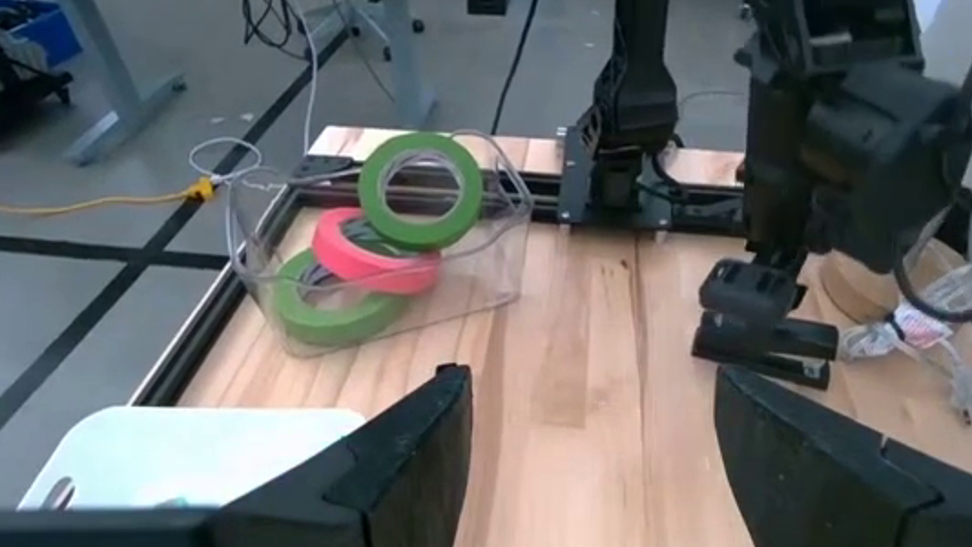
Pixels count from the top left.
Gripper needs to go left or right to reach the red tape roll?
left

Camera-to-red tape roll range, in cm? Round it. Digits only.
52

